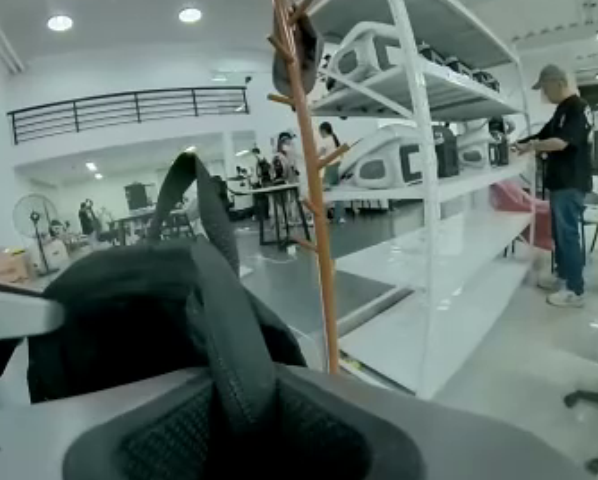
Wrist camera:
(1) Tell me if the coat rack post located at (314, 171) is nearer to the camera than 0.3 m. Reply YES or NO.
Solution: NO
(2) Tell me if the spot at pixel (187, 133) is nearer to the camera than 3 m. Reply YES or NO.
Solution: NO
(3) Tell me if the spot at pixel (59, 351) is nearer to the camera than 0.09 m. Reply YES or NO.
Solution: NO
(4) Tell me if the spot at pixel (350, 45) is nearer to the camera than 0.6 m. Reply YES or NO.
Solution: NO
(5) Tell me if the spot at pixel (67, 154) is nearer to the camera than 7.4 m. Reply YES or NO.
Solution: YES
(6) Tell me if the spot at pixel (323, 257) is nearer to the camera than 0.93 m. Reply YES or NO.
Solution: YES
